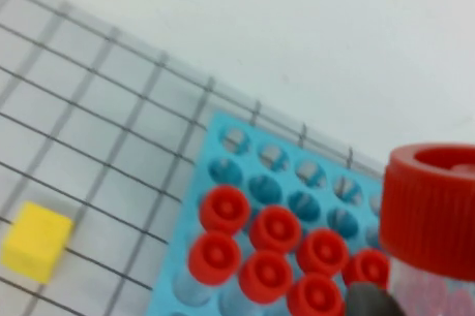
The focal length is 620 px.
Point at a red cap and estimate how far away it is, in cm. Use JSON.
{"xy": [264, 275], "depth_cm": 37.6}
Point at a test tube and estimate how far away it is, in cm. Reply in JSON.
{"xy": [214, 257], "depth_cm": 37.1}
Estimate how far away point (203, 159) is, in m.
0.468
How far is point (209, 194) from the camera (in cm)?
41.4
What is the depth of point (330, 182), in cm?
49.9
